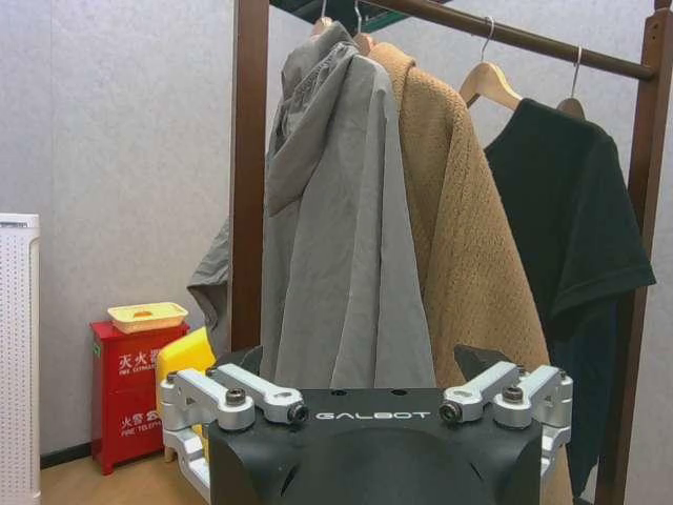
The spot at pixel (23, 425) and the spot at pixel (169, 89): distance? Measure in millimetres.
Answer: ~1358 millimetres
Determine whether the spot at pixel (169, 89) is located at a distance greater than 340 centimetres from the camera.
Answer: nope
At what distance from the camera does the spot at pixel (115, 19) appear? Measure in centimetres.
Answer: ~145.6 centimetres
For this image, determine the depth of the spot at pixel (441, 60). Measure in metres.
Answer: ~1.598 metres
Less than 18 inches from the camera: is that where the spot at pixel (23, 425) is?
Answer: nope
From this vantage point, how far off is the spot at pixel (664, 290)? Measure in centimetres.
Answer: ~117.7 centimetres
